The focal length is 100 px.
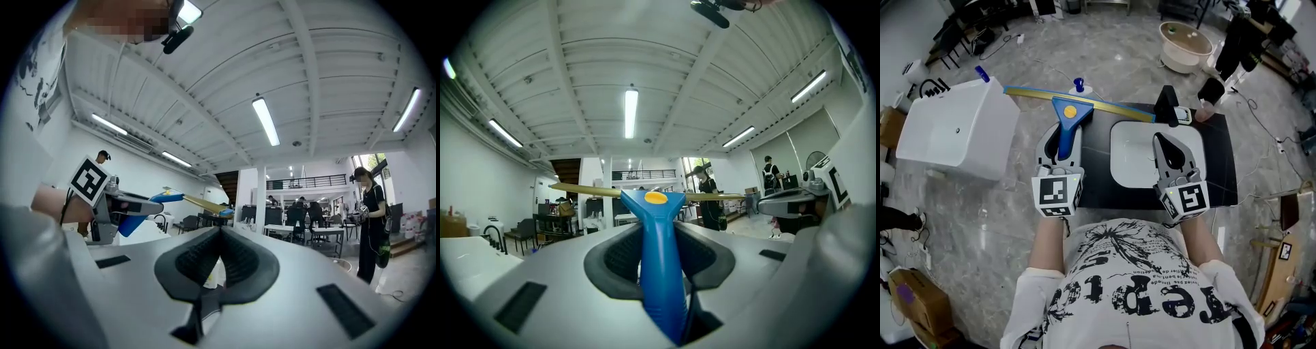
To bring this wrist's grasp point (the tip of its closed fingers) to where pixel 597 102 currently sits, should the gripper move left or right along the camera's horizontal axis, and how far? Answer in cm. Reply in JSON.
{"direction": "left", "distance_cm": 121.8}

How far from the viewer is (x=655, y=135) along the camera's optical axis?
3057 mm

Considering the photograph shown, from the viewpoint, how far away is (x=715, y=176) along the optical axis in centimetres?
623.6

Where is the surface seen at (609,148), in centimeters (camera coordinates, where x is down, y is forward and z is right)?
(-86.0, 336.2, -167.5)

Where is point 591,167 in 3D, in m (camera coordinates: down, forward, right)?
(-0.232, 3.879, -2.772)

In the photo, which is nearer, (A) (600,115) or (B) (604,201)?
(A) (600,115)

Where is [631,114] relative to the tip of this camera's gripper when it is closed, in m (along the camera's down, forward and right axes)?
(-1.127, 1.623, -0.493)

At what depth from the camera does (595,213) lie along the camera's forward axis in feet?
8.60

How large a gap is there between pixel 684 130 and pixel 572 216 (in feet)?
14.82

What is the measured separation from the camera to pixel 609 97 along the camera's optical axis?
5.222 ft

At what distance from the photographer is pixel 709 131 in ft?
10.18

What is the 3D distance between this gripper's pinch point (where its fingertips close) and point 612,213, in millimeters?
3357

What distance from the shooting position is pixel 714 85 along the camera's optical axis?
151.3 cm

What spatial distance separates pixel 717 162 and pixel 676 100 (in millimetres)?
5421

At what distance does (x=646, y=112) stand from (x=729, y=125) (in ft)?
8.63

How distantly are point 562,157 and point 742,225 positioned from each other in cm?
668.0

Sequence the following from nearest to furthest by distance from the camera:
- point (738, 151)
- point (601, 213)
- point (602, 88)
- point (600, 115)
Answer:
point (602, 88) < point (600, 115) < point (601, 213) < point (738, 151)

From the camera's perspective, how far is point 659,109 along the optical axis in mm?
2115

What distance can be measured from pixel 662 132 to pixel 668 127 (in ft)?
1.12

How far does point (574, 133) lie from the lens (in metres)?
2.32

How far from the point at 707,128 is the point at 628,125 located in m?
2.36

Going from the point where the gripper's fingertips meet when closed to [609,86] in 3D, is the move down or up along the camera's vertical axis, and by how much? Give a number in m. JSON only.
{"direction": "up", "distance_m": 1.553}

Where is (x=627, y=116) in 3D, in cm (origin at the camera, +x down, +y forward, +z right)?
(-105.9, 174.5, -57.9)

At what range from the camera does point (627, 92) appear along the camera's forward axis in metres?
1.28

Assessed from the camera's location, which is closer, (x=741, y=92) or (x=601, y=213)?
(x=741, y=92)

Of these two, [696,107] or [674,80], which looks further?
[696,107]

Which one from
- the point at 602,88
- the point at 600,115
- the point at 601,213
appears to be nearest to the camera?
the point at 602,88
